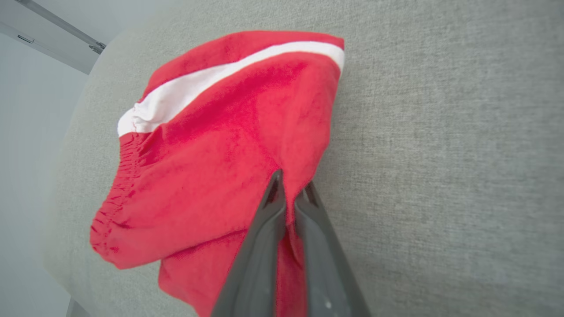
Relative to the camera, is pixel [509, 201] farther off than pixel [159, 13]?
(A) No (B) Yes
A
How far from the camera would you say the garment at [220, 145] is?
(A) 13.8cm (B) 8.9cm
A
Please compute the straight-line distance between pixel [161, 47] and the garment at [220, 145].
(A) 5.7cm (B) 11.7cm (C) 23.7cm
C
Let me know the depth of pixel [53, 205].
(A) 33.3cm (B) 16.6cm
A
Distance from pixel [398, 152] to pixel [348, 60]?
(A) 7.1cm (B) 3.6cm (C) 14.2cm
A
